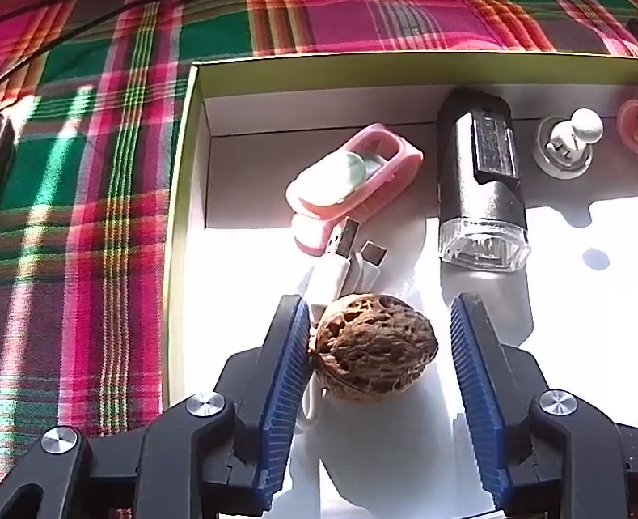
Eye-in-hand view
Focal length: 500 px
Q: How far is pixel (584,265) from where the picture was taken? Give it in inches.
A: 6.1
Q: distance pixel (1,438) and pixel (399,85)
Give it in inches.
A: 7.1
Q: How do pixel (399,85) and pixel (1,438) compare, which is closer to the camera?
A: pixel (1,438)
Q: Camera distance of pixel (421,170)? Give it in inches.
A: 6.9
